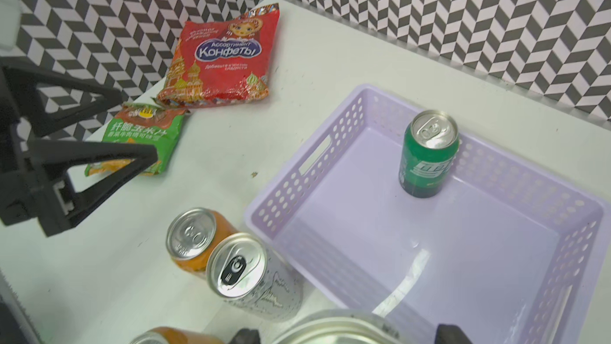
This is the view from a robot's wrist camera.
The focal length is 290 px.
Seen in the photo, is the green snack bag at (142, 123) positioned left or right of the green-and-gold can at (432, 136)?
left

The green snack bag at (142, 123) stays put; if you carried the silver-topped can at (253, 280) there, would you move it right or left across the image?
left

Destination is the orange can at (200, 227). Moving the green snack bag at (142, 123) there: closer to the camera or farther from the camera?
closer

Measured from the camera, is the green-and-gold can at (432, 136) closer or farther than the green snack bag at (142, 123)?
closer

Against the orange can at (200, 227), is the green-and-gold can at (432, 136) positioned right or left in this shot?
right

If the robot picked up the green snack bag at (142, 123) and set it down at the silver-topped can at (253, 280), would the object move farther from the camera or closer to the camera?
closer

